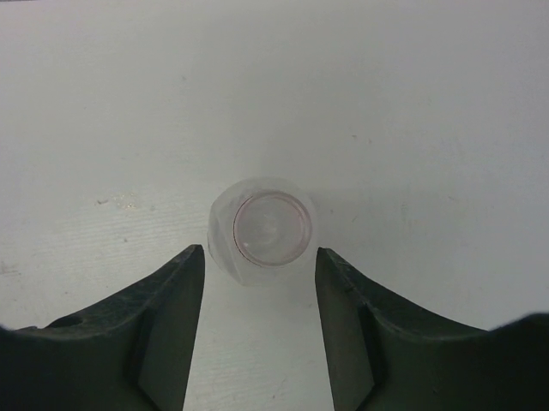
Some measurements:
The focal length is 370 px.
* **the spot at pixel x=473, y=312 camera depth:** 39 cm
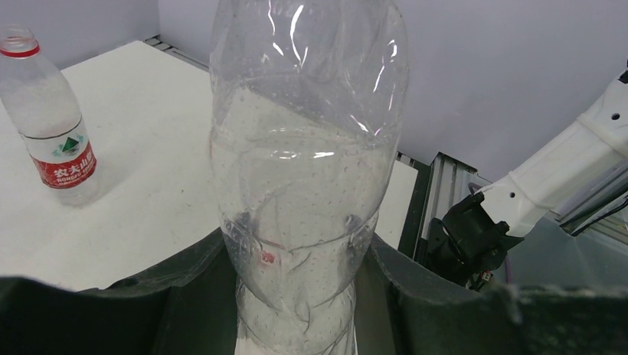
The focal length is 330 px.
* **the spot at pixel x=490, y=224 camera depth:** 40 cm
